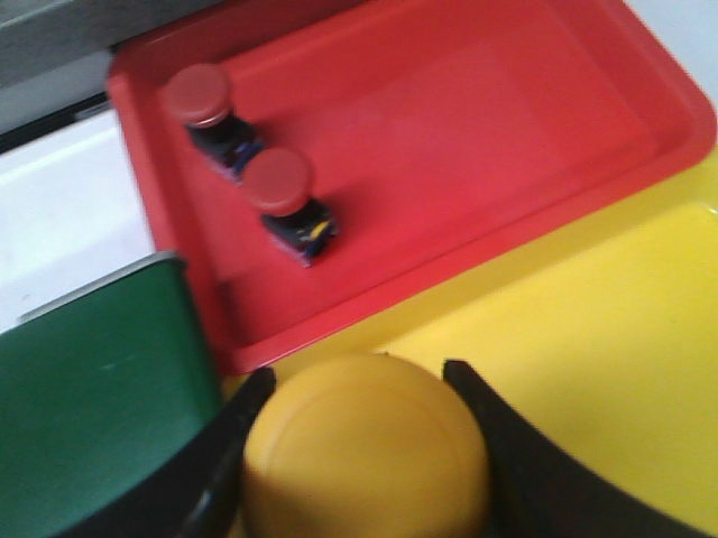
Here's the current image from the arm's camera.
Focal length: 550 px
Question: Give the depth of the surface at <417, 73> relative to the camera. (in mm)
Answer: 397 millimetres

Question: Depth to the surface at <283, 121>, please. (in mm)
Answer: 394 millimetres

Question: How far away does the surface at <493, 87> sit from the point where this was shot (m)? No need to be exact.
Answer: 0.38 metres

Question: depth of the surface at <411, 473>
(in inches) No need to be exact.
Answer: 3 inches

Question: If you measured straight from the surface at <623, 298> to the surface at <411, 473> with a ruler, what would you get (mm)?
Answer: 278 millimetres

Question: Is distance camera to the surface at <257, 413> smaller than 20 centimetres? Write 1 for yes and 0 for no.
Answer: 1

